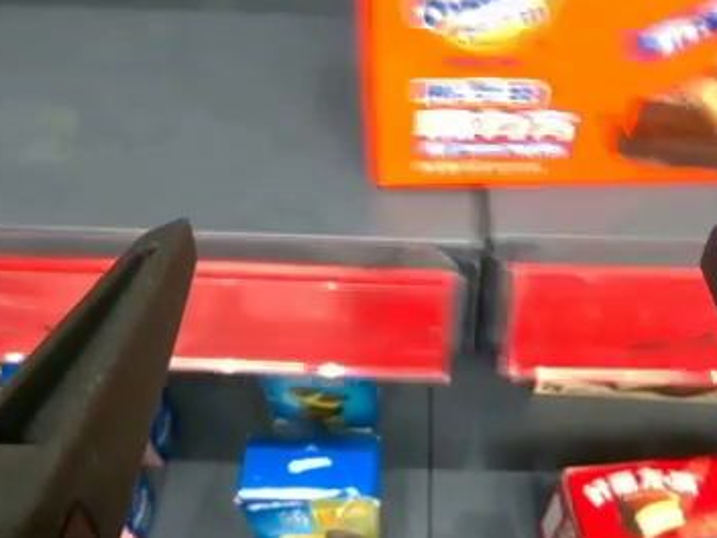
**What's the camera's distance to the spot at (x=33, y=247)?**
~23.6 cm

**The spot at (x=229, y=119) from the spot at (x=286, y=162), distance?**
~3.5 cm

**Who is nearer to the camera, the spot at (x=571, y=508) or the spot at (x=229, y=119)?**
the spot at (x=229, y=119)

**The spot at (x=33, y=247) is how far from the spot at (x=21, y=200)?**
~2.2 cm

**Depth order question: does the spot at (x=286, y=162) come after the spot at (x=82, y=473) going away from the camera?**
yes

**Tell me the distance between the camera and the spot at (x=528, y=443).**
~61.4 cm

**Quick sanity check: the spot at (x=21, y=200) more than 40 cm out from the camera?**
no

**Distance of the spot at (x=528, y=443) relative to the spot at (x=82, y=473)?**
~58.3 cm

